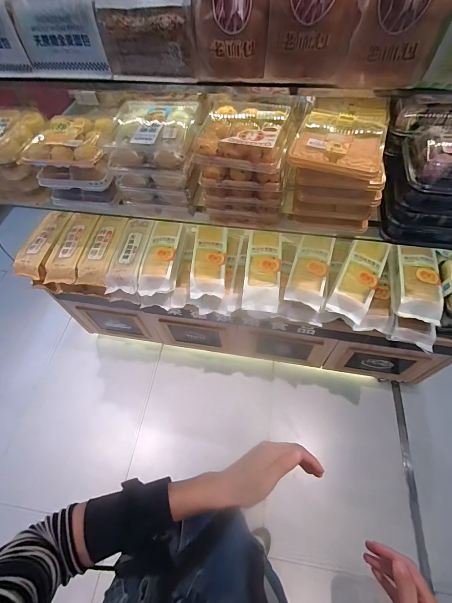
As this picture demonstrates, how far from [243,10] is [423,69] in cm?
32.9

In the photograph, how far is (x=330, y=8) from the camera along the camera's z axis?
0.479 m

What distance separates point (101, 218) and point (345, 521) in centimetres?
151.9

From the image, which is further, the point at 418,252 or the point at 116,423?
the point at 116,423

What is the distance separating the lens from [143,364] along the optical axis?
1566 millimetres

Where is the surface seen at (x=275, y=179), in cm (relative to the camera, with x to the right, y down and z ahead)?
(11.1, -27.4, 65.9)

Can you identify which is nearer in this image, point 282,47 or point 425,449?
point 282,47

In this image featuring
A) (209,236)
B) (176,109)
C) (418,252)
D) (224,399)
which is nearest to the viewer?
(176,109)

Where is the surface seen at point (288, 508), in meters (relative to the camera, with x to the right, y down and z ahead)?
(0.256, 0.844, 1.201)

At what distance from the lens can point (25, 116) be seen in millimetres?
803

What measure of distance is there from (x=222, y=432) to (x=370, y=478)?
68.8 cm

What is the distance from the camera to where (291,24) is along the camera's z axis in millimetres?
500

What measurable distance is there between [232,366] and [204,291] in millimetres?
702

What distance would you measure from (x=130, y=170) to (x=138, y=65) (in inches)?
8.02

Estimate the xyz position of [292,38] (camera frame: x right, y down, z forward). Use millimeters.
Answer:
(116, -460, 515)

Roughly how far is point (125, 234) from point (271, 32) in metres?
0.769

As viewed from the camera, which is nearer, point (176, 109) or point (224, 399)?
point (176, 109)

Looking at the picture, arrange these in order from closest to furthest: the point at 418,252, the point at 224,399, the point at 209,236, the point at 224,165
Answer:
1. the point at 224,165
2. the point at 418,252
3. the point at 209,236
4. the point at 224,399

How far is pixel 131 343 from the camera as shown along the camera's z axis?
5.325 ft

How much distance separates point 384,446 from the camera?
1.324 m

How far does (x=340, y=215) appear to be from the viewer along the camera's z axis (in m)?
0.728

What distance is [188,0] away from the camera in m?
0.517

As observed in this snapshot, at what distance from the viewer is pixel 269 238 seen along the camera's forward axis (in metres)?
1.050
